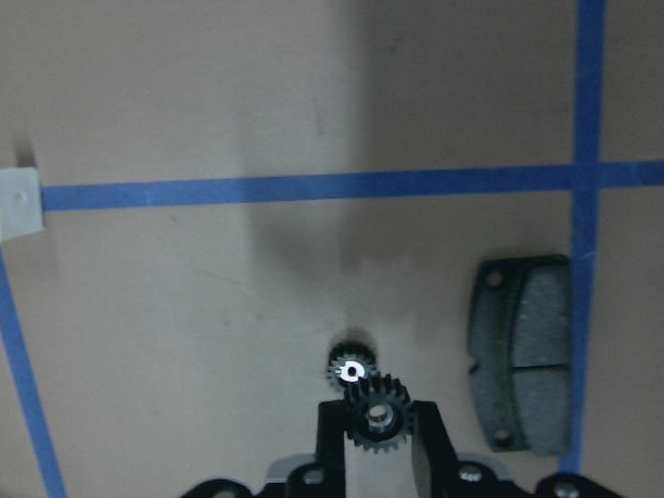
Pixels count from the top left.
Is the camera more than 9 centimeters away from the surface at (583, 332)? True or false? true
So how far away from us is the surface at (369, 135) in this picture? 18.6 centimeters
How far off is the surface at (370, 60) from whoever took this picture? 17.8 centimeters
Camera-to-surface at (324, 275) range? 20.2 centimeters
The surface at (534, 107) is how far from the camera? 18.0 centimeters
